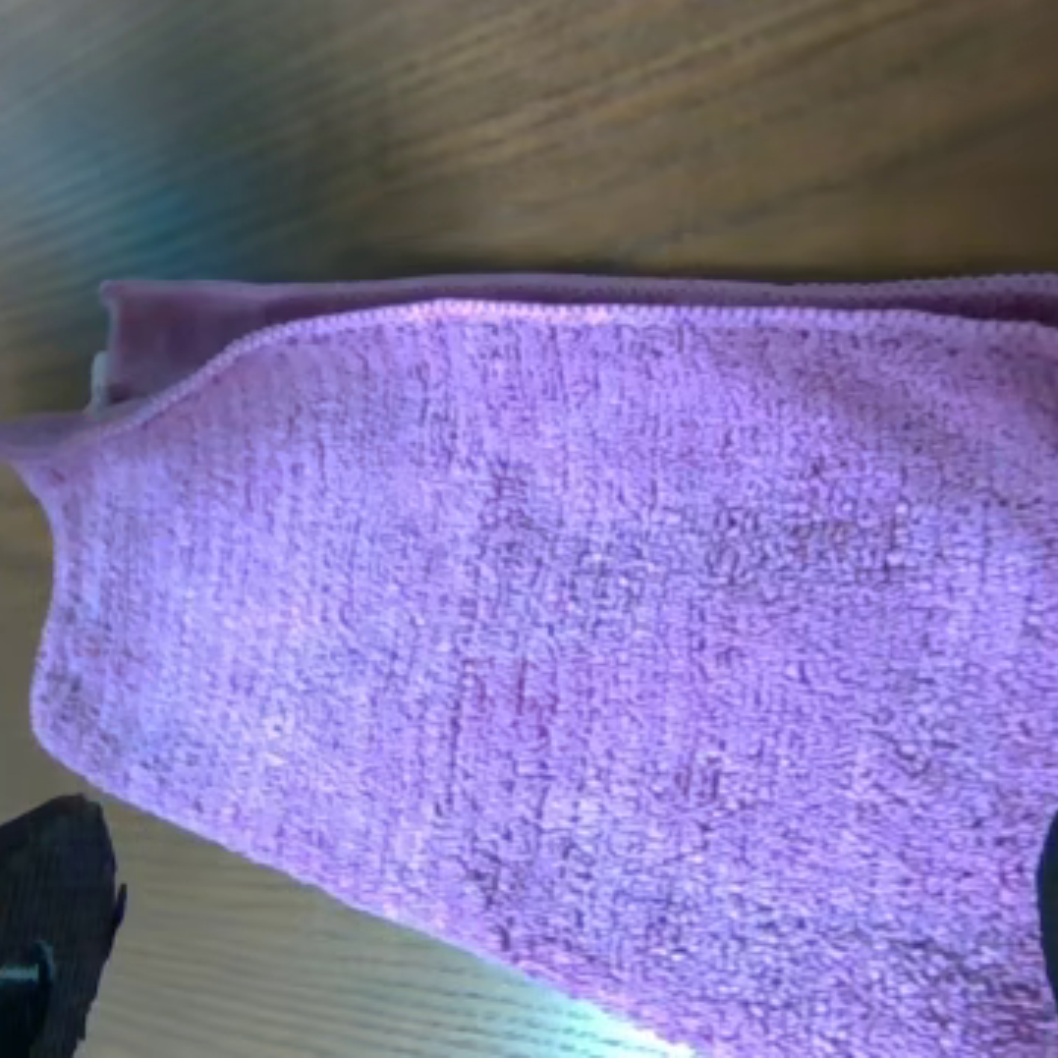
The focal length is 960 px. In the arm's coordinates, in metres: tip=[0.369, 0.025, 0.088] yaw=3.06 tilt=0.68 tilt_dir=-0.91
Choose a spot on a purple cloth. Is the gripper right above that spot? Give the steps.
Purple cloth: pixel (626, 611)
Where the gripper would land: (813, 733)
Error right in the picture ~ -0.038 m
Error up in the picture ~ 0.022 m
Picture right, in the arm's axes = (cos(yaw), sin(yaw)) = (cos(3.06), sin(3.06)) = (-0.997, 0.082)
Picture up, in the arm's axes = (-sin(yaw), cos(yaw)) = (-0.082, -0.997)
Move = error right * picture right + error up * picture up = -0.038 * (-0.997, 0.082) + 0.022 * (-0.082, -0.997) = (0.036, -0.025) m
Goal = tip + move = (0.369, 0.025) + (0.036, -0.025) = (0.405, 0.000) m
Length of the move = sqrt(0.036**2 + (-0.025)**2) = 0.044 m
Lined up (within 0.02 m)? 0.044 >= 0.02, so no
